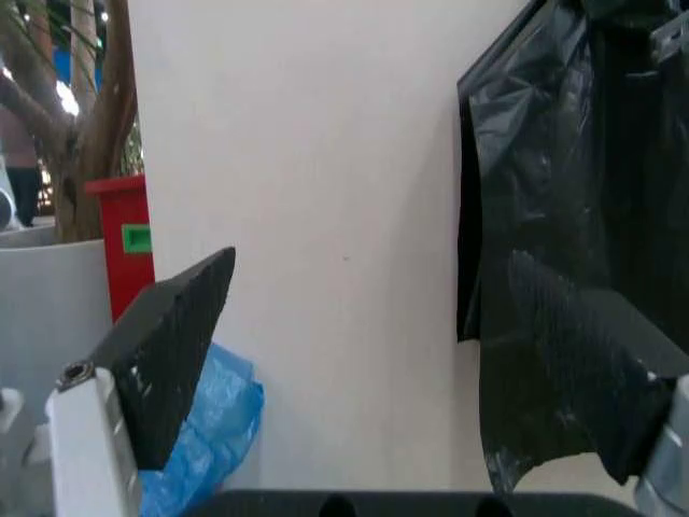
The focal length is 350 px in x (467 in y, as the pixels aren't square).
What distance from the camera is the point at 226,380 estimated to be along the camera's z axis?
0.462m

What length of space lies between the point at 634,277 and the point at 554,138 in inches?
7.25

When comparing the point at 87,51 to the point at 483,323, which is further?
the point at 87,51

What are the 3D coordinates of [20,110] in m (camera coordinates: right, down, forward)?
(-0.691, -0.240, 0.739)

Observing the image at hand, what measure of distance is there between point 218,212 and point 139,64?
0.173 meters

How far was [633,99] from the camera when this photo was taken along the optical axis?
39.1 cm

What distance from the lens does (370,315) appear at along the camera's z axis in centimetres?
48.7

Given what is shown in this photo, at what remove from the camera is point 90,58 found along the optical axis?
77.2cm

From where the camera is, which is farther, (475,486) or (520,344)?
(475,486)

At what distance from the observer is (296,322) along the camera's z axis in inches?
19.32

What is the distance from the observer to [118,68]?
72.6cm

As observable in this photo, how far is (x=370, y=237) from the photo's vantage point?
47.1 cm

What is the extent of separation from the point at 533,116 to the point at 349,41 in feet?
0.739

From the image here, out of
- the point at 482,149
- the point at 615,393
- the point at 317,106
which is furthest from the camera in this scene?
the point at 317,106

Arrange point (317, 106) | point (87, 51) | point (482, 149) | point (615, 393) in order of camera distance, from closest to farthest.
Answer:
point (615, 393), point (482, 149), point (317, 106), point (87, 51)

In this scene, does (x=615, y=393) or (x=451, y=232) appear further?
(x=451, y=232)

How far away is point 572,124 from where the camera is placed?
1.221 ft

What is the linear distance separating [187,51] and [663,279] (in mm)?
634

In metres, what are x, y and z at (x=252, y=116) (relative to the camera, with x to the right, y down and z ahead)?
(-0.117, -0.139, 0.451)

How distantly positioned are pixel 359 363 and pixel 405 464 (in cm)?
14.3

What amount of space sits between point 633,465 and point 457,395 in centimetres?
45.1

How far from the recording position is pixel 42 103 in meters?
0.755

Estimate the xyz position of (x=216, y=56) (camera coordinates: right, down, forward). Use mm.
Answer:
(-160, -195, 442)
